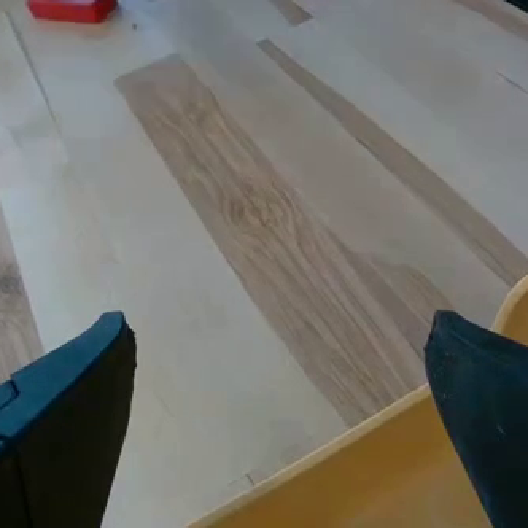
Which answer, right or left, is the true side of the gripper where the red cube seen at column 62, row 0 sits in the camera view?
left
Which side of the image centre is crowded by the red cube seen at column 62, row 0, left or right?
left
